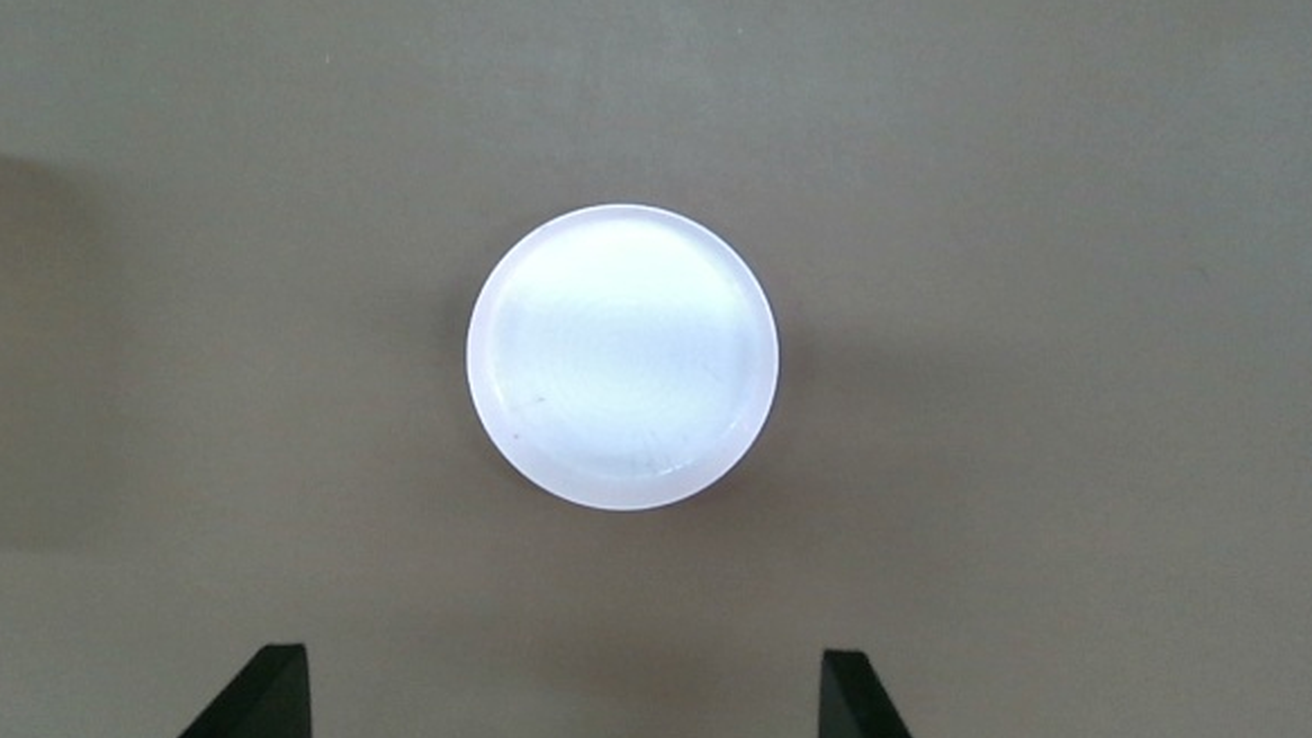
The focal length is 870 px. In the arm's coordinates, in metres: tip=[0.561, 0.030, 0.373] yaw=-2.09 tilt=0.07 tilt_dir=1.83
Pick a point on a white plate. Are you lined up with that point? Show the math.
White plate: pixel (622, 361)
Spot straight below the gripper: (637, 351)
Offset right in the image: about -0.010 m
Offset up in the image: about -0.006 m
Image right, in the arm's axes = (cos(yaw), sin(yaw)) = (cos(-2.09), sin(-2.09)) = (-0.496, -0.868)
Image up, in the arm's axes = (-sin(yaw), cos(yaw)) = (0.868, -0.496)
Move = offset right * image right + offset up * image up = -0.010 * (-0.496, -0.868) + (-0.006) * (0.868, -0.496) = (0.000, 0.012) m
New position = tip + move = (0.561, 0.030) + (0.000, 0.012) = (0.561, 0.042) m
Distance to move = sqrt(0.000^2 + 0.012^2) = 0.012 m
Lined up (within 0.02 m)? 0.012 < 0.02, so yes
